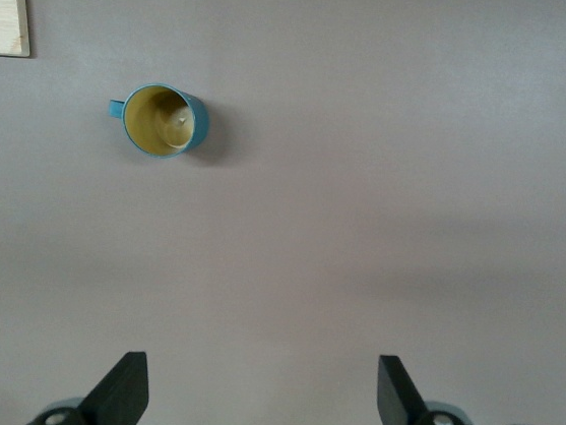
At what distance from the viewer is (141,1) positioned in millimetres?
504

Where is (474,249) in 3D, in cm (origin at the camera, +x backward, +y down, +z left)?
(-56.7, 5.5, -28.0)

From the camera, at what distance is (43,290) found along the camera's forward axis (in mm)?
595

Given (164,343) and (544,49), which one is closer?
(544,49)

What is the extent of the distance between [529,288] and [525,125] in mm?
242

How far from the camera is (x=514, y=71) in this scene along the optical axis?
51.2cm

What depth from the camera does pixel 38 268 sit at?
23.14 inches

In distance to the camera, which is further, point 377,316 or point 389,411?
point 377,316

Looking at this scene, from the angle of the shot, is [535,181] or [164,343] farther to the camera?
[164,343]

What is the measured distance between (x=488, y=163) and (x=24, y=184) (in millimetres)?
651

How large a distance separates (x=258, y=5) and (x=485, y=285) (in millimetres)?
506

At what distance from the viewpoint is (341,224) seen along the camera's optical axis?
563mm

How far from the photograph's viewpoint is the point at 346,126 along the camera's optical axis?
53.3 cm

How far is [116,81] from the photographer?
52.7 centimetres

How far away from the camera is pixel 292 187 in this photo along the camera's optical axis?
1.813ft

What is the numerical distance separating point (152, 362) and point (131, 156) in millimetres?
323

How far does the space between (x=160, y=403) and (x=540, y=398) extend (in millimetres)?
620

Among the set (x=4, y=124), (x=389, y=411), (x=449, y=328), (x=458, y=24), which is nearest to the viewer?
(x=389, y=411)

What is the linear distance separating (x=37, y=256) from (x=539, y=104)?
74.2 cm

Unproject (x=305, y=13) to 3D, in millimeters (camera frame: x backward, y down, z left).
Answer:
(-503, -253, -29)

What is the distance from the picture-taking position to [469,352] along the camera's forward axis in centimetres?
60.4

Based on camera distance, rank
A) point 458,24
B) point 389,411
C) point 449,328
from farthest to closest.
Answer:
point 449,328
point 458,24
point 389,411

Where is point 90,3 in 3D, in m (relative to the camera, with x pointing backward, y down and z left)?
(-0.506, -0.265, 0.244)
